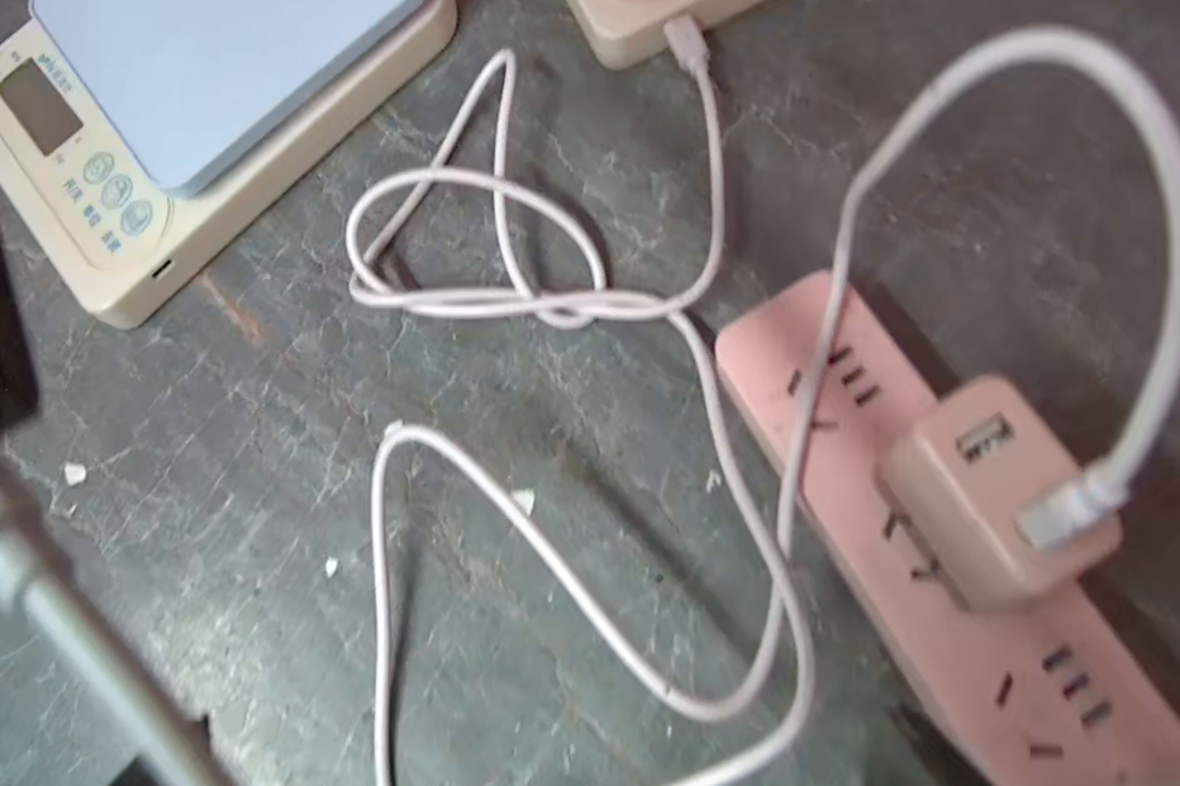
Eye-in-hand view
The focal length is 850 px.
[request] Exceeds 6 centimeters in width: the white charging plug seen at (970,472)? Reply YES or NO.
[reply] NO
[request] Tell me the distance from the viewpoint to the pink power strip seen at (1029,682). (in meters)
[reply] The camera is separated from the pink power strip seen at (1029,682) by 0.20 meters.
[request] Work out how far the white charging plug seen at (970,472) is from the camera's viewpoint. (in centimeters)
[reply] In this image, the depth of the white charging plug seen at (970,472) is roughly 18 centimeters.
